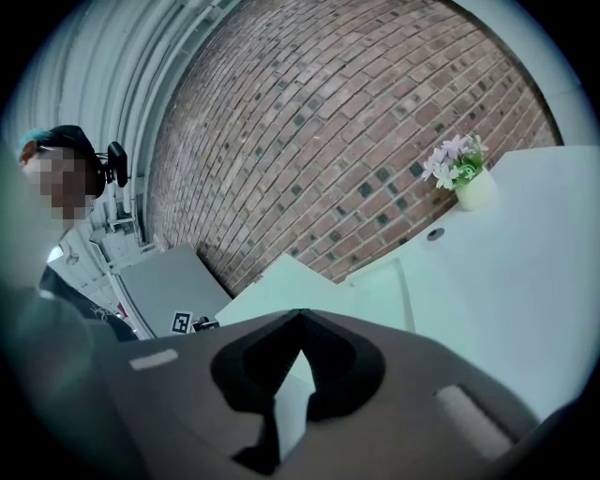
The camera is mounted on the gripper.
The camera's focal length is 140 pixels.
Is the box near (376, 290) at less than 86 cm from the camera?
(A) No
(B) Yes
(B)

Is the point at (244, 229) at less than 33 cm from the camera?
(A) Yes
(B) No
(B)

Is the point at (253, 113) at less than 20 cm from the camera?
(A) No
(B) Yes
(A)

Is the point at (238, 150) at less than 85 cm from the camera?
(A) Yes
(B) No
(A)

